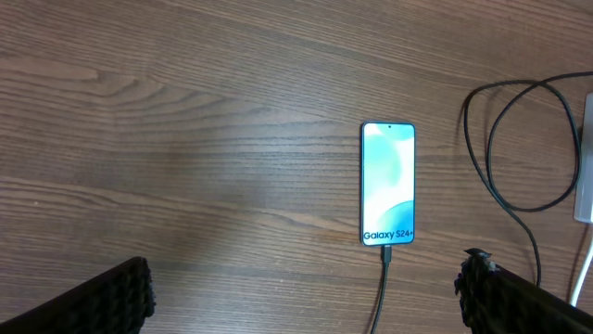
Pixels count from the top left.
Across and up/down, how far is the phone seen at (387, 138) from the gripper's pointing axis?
Move 4.6 inches right and 2.5 inches down.
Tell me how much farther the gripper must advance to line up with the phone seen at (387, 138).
Around 11.6 inches to go.
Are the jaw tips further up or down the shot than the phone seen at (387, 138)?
The jaw tips are further down in the shot.
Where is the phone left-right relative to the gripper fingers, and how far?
Roughly 4.6 inches right.
